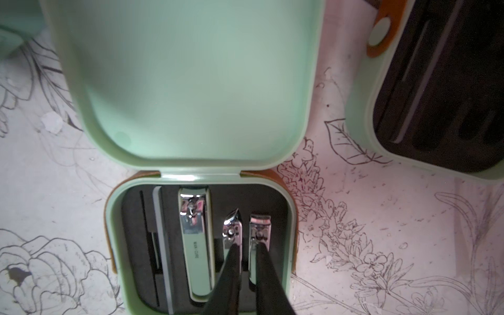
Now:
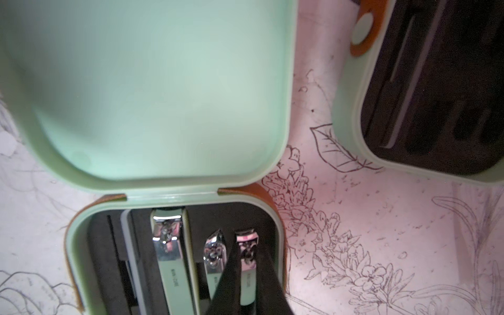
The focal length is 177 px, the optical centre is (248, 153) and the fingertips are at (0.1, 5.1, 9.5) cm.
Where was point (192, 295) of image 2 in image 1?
[210, 267]
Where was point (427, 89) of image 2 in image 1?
[436, 90]
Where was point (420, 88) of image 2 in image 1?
[430, 89]
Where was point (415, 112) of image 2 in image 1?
[424, 111]
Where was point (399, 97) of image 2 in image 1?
[410, 96]
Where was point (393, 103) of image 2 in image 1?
[403, 100]
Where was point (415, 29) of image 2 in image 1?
[429, 34]
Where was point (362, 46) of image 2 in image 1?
[379, 47]
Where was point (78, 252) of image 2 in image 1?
[114, 221]
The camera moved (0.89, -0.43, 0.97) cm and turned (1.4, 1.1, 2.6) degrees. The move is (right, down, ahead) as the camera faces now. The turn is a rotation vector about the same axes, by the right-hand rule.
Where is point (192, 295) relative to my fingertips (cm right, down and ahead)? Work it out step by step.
Match in image 1: (210, 267)
Lens distortion: small
Corrected for the turn = (210, 267) rotated by (-1.4, -1.1, -2.6) degrees = (211, 275)
Shift in y = 275 − 295 = -20 px
Pixels from centre = 275 − 153 = 122 px
Depth = (focal length × move down − pixels from centre × move ahead) / shift = (177 × (-0.43) − 122 × 0.97) / (-20) = (-76.11 − 118.34) / (-20) = -194.45 / (-20) = 9.7 cm
Right of the camera ≈ -3.0 cm
Down from the camera ≈ 7.3 cm
Offset = (right, down, depth) − fingertips = (-3.0, 7.3, 9.7) − (0.1, 5.1, 9.5) = (-3.1, 2.2, 0.2) cm
Is that point where the fingertips would close? no
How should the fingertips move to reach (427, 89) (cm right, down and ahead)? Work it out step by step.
Match in image 1: (436, 90)
Lens distortion: small
Corrected for the turn = (436, 90) rotated by (-1.4, -1.1, -2.6) degrees = (424, 88)
Shift in x = 424 − 427 = -3 px, too small to triangulate
Estimated depth ≈ 8.7 cm
Right of the camera ≈ 8.9 cm
Down from the camera ≈ -2.9 cm
Offset = (right, down, depth) − fingertips = (8.9, -2.9, 8.7) − (0.1, 5.1, 9.5) = (8.8, -8.0, -0.8) cm
Is that point where the fingertips would close? no
